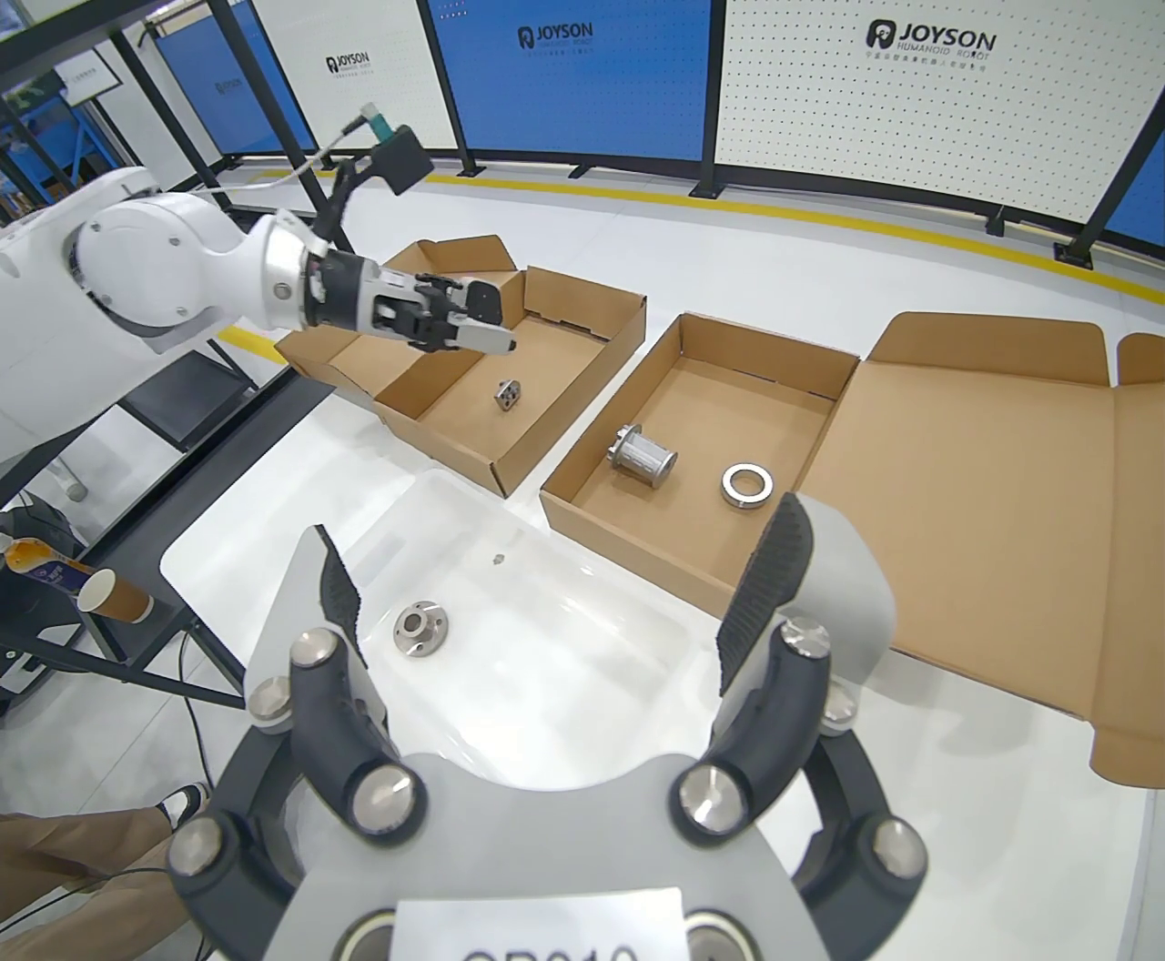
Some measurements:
Input: Facing the camera, which way do I nudge the round metal flange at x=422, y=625 so it gets nearer the paper cup, my left or right?
Options: right | left
Output: right
Input: If the photo is flipped horizontally, on which side of the paper cup would the round metal flange appear: right or left?
Options: right | left
Output: left
